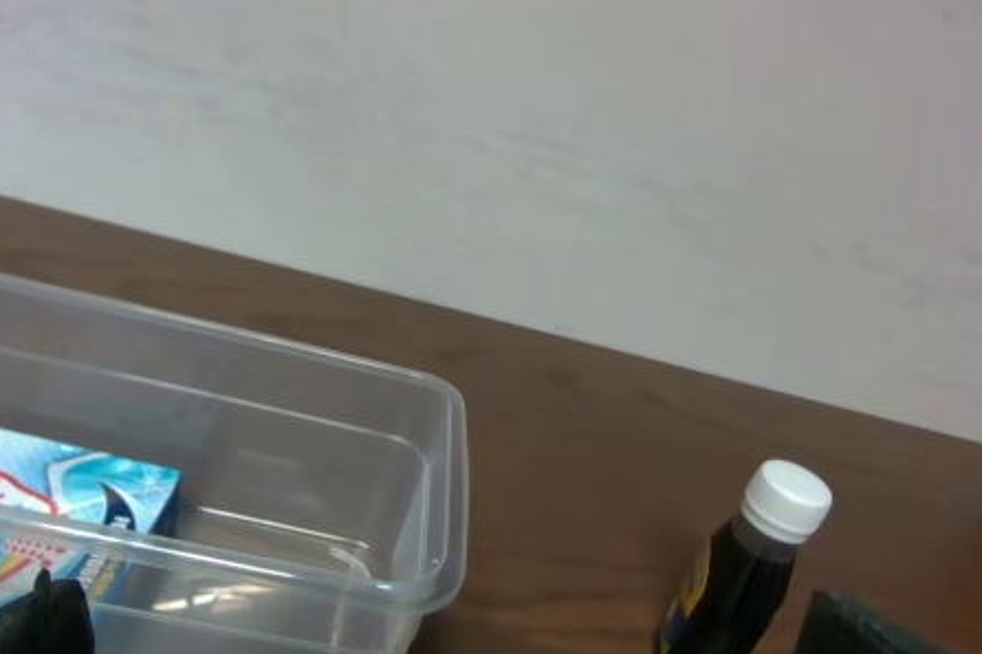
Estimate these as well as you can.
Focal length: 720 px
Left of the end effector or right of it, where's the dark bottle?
Right
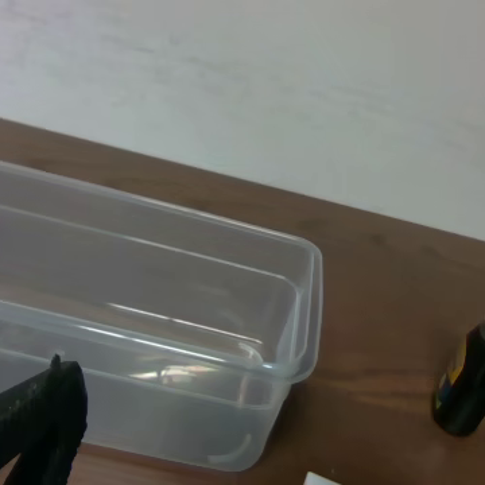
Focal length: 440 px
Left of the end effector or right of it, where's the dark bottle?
Right
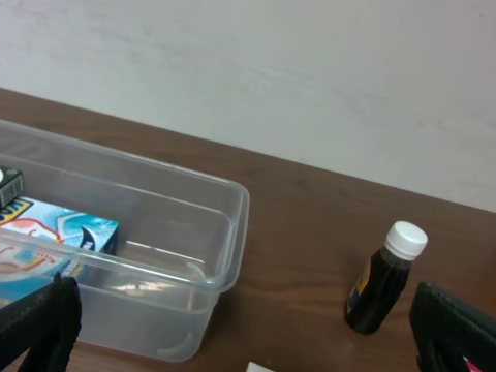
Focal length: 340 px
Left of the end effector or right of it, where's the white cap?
Right
